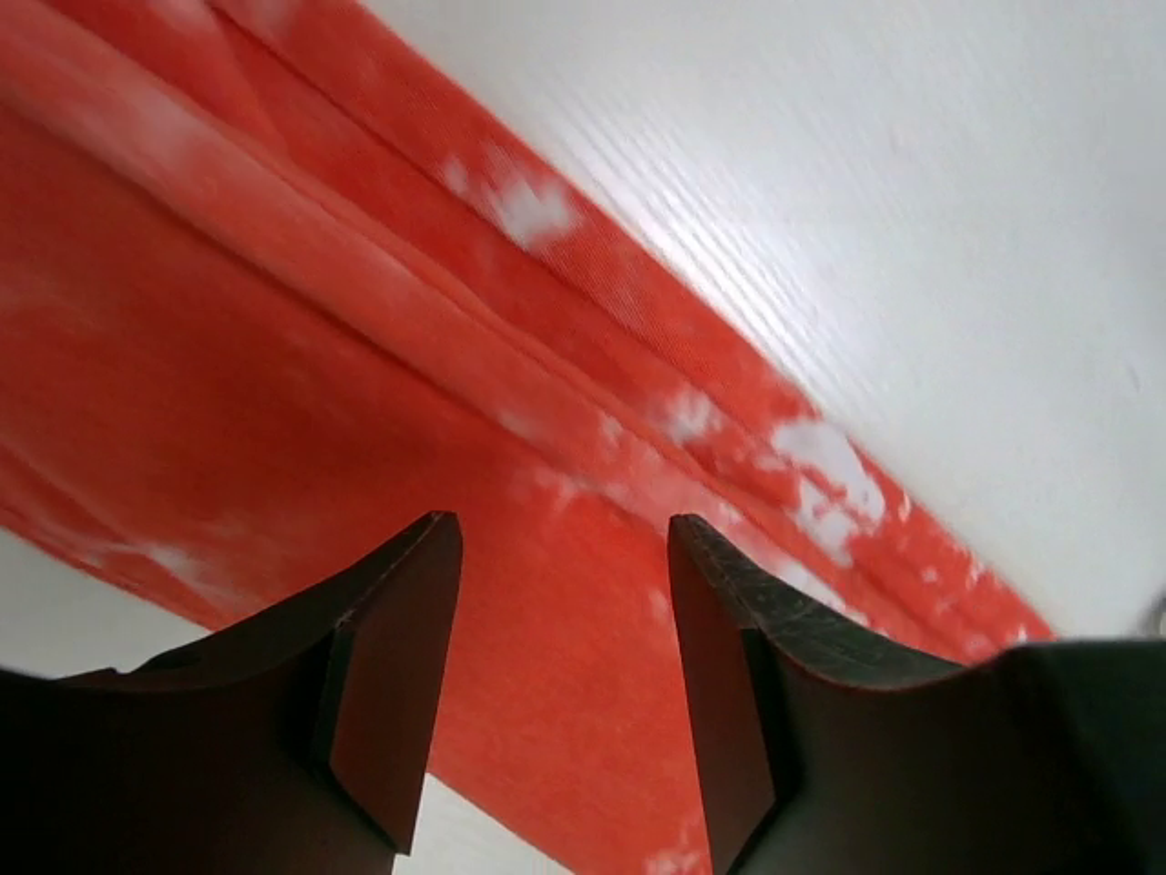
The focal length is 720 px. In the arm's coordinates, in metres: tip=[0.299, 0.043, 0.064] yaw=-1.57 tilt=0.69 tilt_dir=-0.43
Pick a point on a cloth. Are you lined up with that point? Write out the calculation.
Cloth: pixel (314, 314)
Going straight down, the gripper lands at: (512, 467)
Offset right in the picture ≈ -0.046 m
Offset up in the picture ≈ 0.042 m
Picture right, in the arm's axes = (cos(yaw), sin(yaw)) = (cos(-1.57), sin(-1.57)) = (0.001, -1.000)
Picture up, in the arm's axes = (-sin(yaw), cos(yaw)) = (1.000, 0.001)
Move = offset right · picture right + offset up · picture up = -0.046 · (0.001, -1.000) + 0.042 · (1.000, 0.001) = (0.042, 0.046) m
New position = tip + move = (0.299, 0.043) + (0.042, 0.046) = (0.341, 0.089) m
Length of the move = √(0.042² + 0.046²) = 0.062 m
Lined up (within 0.02 m)? 0.062 ≥ 0.02, so no
